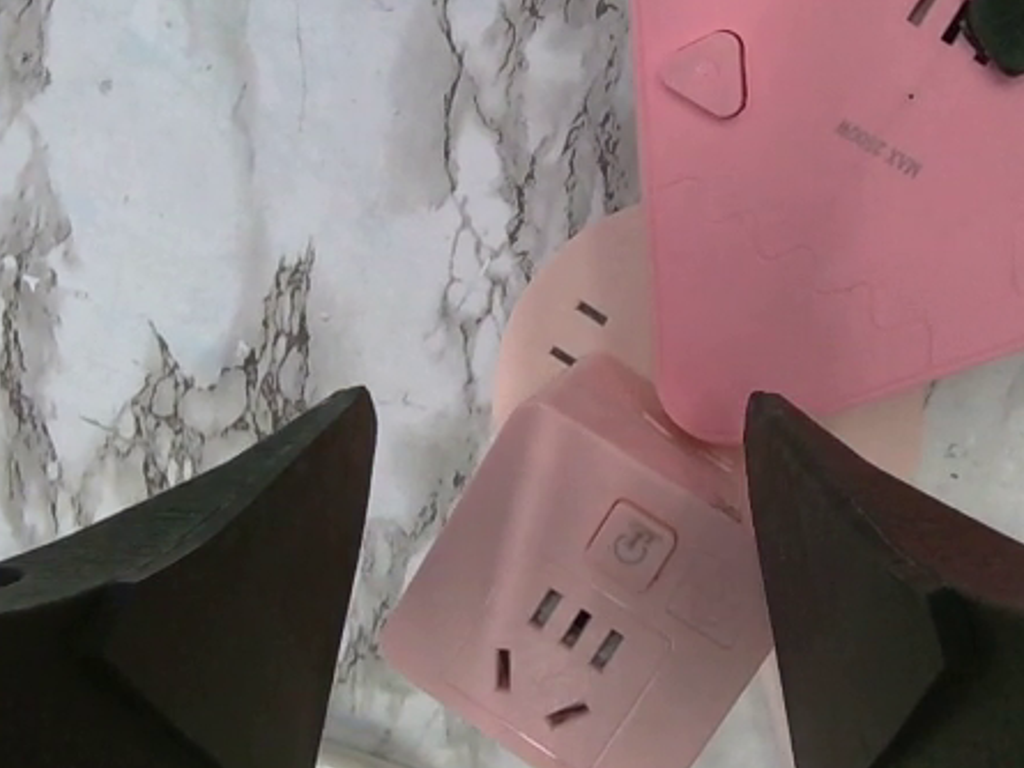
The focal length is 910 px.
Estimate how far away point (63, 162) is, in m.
0.273
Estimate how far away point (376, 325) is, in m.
0.256
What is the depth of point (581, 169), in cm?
24.0
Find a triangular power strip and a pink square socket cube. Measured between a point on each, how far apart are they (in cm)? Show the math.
Triangular power strip: at (880, 212), depth ~ 15.0 cm
Pink square socket cube: at (583, 608), depth ~ 15.6 cm
Difference across the image ~ 8.4 cm
Depth difference = 15.6 - 15.0 = 0.6 cm
Straight-line distance = sqrt(difference across the image**2 + depth difference**2) = sqrt(8.4**2 + 0.6**2) = 8.4 cm
